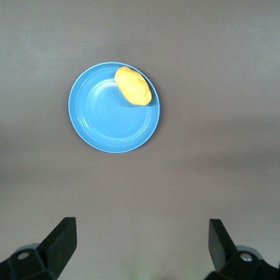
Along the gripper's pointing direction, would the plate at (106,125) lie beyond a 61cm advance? No.
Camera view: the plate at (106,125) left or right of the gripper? Left.
